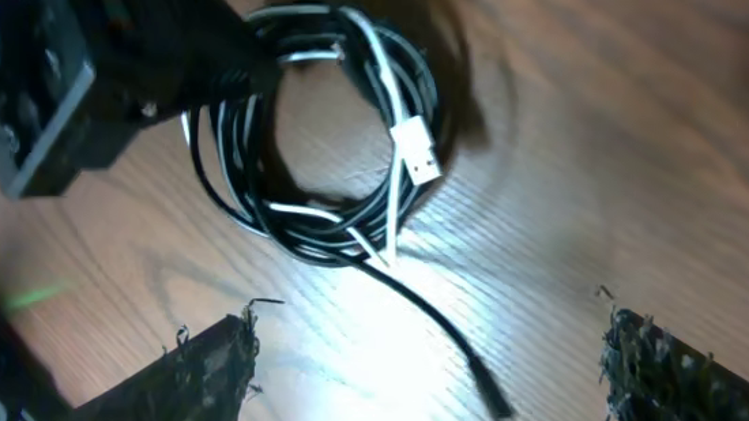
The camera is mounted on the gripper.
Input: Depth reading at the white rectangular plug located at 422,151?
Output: Approx. 179 mm.
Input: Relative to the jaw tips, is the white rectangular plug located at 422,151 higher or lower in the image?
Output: Higher.
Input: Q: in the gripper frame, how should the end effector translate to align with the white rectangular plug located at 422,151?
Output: 1 mm right, then 14 mm up.
